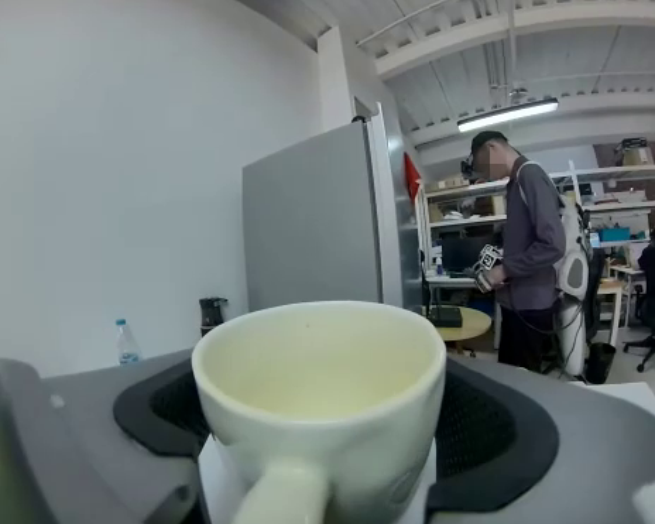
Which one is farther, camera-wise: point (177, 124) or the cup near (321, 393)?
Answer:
point (177, 124)
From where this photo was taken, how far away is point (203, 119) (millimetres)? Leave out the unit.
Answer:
701
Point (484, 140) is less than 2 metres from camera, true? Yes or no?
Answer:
yes
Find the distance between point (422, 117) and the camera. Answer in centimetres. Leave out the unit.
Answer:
243.1
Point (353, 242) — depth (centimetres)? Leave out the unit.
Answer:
51.7
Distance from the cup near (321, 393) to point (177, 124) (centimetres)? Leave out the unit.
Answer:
96.9
